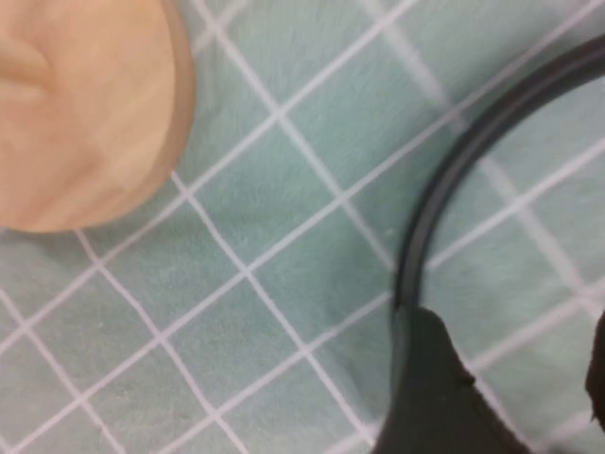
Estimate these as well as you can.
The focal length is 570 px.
From where this photo was taken, how far away is point <410, 41>? Tell me briefly.
Looks like 19.1 cm.
How far away does point <343, 162> sit from the point where this was shot? Tell me briefly.
20.0 cm or so.
Could you tell me how far apart point <380, 34> and point <478, 333> really are? Tell me briefly.
About 10.5 cm, straight-line.
Checking: how far is point <509, 160> from my camera right now? Answer in a sentence.
It's 18.5 cm away.
How much distance separates the camera from point <532, 214>? Tell me briefly.
Close to 18.5 cm.
